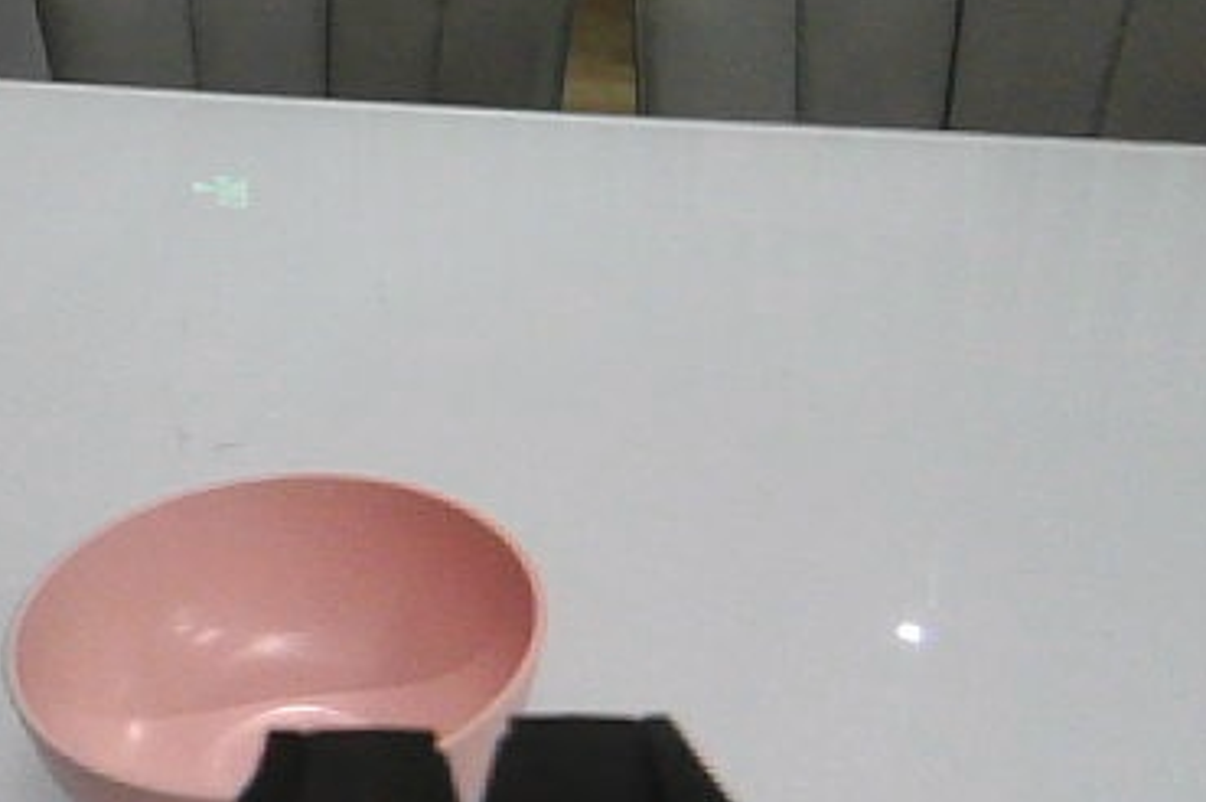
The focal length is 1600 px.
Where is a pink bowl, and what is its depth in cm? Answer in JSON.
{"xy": [236, 614], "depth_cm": 45.2}
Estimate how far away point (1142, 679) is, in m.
0.466
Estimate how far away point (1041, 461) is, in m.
0.574
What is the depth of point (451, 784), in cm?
10.2
